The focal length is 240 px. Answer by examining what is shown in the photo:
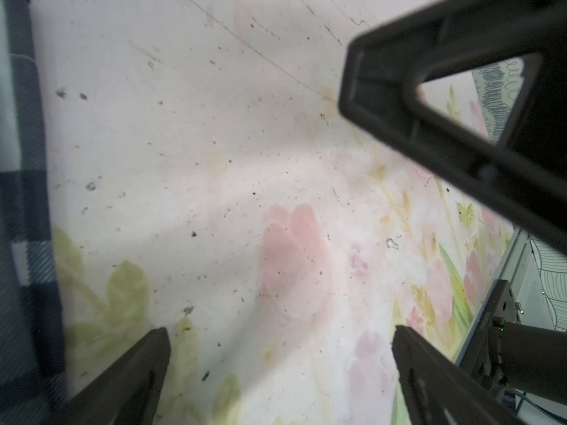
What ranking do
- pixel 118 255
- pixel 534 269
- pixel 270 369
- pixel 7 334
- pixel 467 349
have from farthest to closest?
pixel 534 269 → pixel 467 349 → pixel 270 369 → pixel 118 255 → pixel 7 334

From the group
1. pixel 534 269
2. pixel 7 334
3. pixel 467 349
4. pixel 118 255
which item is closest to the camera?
pixel 7 334

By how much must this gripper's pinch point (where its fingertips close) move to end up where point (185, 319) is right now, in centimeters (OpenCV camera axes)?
(-4.2, -0.5, 0.8)

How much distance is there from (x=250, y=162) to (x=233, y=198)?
2.2cm

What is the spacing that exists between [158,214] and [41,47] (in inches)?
2.72

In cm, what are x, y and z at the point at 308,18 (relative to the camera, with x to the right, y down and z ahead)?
(1.8, -12.9, 16.7)

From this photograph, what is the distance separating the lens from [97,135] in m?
0.092

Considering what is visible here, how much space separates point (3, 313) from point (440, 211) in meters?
0.307

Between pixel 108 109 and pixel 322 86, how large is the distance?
5.13 inches

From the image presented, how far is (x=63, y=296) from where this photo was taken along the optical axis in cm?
8.2

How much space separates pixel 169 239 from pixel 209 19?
0.109 meters

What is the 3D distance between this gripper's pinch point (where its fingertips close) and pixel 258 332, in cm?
3.0

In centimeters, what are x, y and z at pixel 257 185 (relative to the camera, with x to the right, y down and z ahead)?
(-1.4, -1.4, 13.0)

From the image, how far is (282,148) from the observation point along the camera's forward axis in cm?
14.3

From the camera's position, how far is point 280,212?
0.137 meters

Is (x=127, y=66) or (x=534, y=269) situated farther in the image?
(x=534, y=269)

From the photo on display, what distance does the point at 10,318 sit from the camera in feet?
0.230

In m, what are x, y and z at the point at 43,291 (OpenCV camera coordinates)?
(-0.079, 0.024, 0.078)

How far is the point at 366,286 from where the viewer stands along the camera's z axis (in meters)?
0.172

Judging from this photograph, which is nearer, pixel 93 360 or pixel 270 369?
pixel 93 360

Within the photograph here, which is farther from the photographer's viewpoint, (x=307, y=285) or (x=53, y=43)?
(x=307, y=285)

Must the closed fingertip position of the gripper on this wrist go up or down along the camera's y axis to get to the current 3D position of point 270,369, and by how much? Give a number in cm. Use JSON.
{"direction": "down", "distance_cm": 2.7}

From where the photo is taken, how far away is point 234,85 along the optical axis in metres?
0.129

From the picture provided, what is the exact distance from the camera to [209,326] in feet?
0.359

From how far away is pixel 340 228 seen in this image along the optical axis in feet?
0.537

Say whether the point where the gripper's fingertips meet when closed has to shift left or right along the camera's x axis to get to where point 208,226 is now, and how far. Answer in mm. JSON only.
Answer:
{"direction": "left", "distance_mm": 35}

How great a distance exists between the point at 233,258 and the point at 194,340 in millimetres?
37
